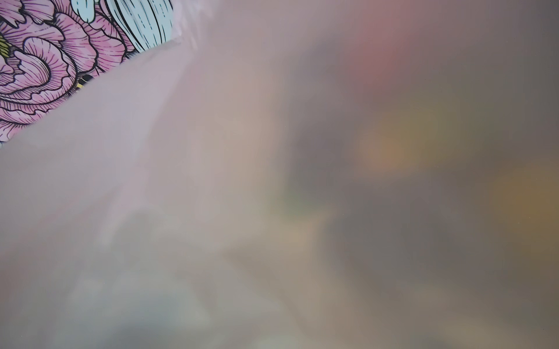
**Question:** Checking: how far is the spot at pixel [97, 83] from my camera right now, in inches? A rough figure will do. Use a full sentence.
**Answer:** Seen from the camera, the spot at pixel [97, 83] lies at a depth of 12 inches.

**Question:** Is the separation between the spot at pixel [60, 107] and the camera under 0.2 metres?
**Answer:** no

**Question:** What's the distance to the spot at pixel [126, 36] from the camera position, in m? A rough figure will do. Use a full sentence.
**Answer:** Measured from the camera, the spot at pixel [126, 36] is 0.29 metres away.

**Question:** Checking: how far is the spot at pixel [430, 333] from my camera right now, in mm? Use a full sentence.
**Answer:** In this image, the depth of the spot at pixel [430, 333] is roughly 134 millimetres.

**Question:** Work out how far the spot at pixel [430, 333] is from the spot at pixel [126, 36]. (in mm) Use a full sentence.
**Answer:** As the crow flies, the spot at pixel [430, 333] to the spot at pixel [126, 36] is 471 millimetres.

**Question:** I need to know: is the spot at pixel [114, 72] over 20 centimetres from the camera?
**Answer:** yes

